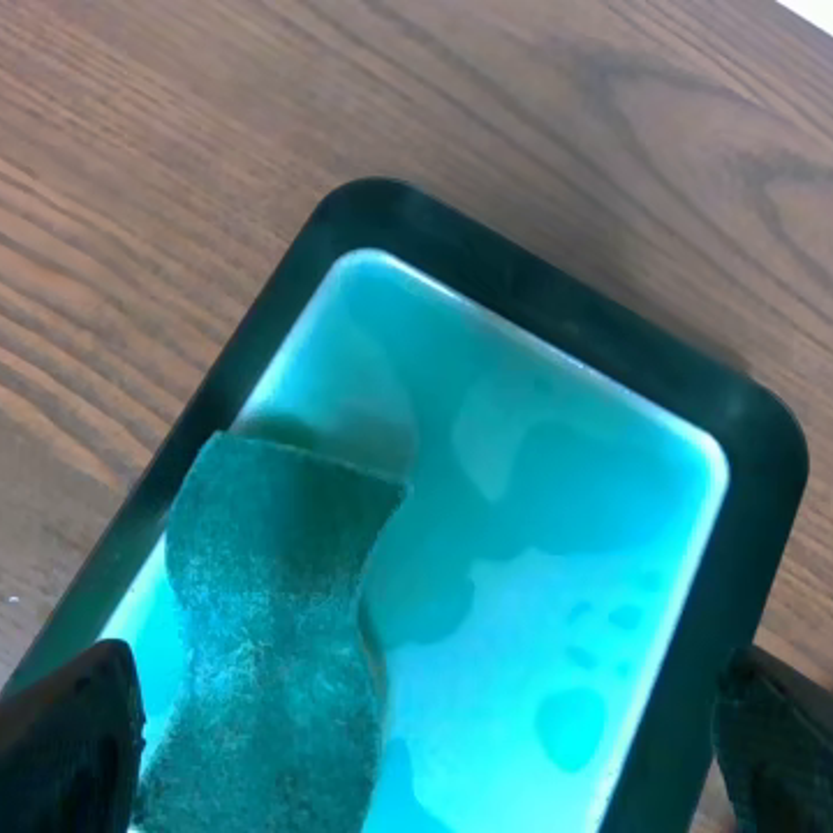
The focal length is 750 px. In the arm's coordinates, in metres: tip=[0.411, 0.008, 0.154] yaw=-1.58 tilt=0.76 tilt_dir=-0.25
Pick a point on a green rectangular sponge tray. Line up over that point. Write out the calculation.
Green rectangular sponge tray: pixel (595, 454)
Going straight down, the gripper lands at: (326, 651)
Gap right in the image ≈ 0.096 m
Gap up in the image ≈ 0.069 m
Image right, in the arm's axes = (cos(yaw), sin(yaw)) = (cos(-1.58), sin(-1.58)) = (-0.009, -1.000)
Image up, in the arm's axes = (-sin(yaw), cos(yaw)) = (1.000, -0.009)
Move = gap right * image right + gap up * image up = 0.096 * (-0.009, -1.000) + 0.069 * (1.000, -0.009) = (0.068, -0.097) m
Target = tip + move = (0.411, 0.008) + (0.068, -0.097) = (0.479, -0.089) m
Distance to move = sqrt(0.068^2 + (-0.097)^2) = 0.118 m
Lined up to begin with (within 0.02 m)? 0.118 >= 0.02, so no
